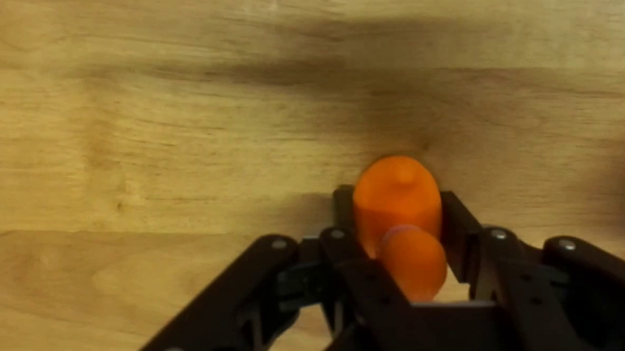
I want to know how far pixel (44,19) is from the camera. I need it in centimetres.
15.8 centimetres
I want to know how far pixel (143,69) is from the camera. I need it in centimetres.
16.2 centimetres
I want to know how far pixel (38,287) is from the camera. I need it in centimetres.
20.3 centimetres
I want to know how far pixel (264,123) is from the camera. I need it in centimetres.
16.6 centimetres
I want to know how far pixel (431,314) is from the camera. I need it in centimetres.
9.2 centimetres
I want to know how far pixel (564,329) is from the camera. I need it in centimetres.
7.6 centimetres
